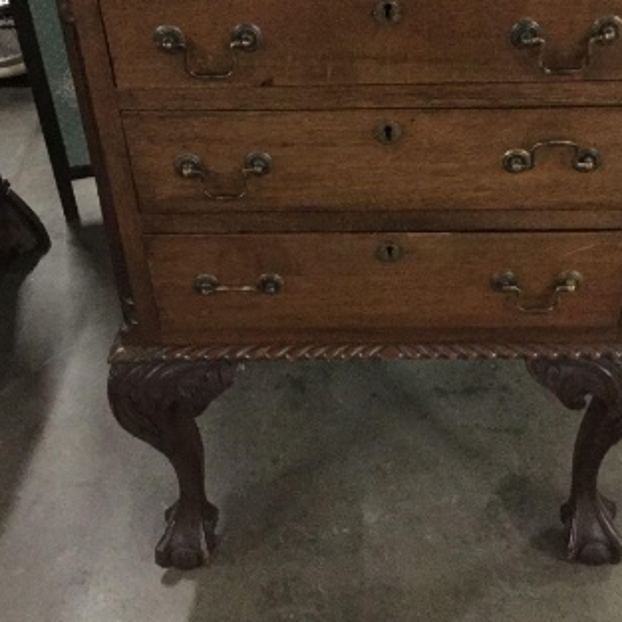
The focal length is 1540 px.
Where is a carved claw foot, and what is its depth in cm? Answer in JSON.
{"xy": [601, 432], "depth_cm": 168.9}
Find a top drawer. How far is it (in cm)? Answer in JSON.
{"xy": [390, 34], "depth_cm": 139.2}
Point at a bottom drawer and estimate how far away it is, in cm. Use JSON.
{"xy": [386, 281], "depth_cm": 155.2}
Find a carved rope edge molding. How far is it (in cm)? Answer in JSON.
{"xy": [388, 354], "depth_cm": 159.5}
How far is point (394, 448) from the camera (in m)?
1.961
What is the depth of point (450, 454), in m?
1.950
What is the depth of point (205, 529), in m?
1.797
